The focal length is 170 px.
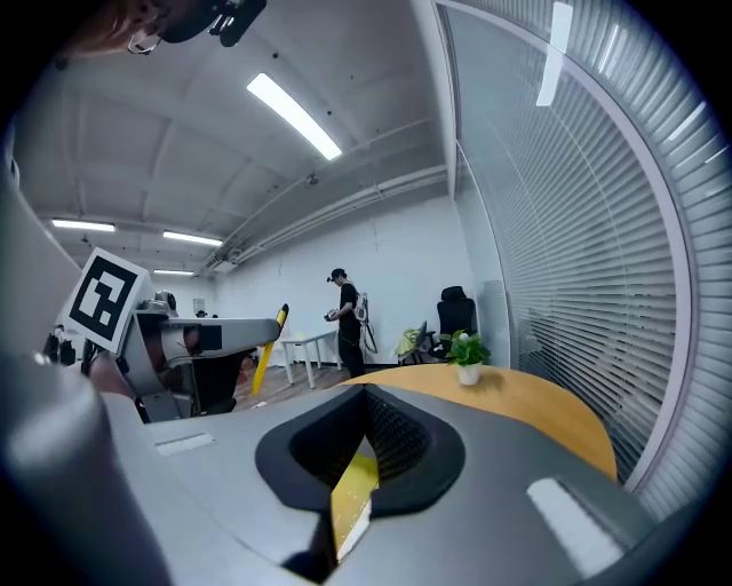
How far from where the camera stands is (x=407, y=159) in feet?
7.70

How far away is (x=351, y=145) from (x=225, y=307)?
6.21m

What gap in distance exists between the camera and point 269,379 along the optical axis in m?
2.79

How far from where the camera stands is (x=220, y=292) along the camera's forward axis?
541.2 cm

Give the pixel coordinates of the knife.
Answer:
(261, 367)

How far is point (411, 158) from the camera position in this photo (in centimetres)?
232.2

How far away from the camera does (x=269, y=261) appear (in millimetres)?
4054

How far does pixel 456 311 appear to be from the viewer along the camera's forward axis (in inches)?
85.01

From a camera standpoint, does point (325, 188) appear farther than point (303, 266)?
No

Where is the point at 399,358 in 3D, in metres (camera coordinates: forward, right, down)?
(2.147, 0.436, 0.833)

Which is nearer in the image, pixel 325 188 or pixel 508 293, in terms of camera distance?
pixel 508 293

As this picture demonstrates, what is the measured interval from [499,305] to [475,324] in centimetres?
100.1

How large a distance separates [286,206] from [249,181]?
92.2 centimetres

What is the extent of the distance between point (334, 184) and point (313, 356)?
3400 mm

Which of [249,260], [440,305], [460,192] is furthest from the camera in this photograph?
[249,260]

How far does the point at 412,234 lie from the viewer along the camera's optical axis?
2616 mm

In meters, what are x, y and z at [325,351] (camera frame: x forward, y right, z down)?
(3.341, -0.820, 1.154)

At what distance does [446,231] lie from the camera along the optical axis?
2.38 m
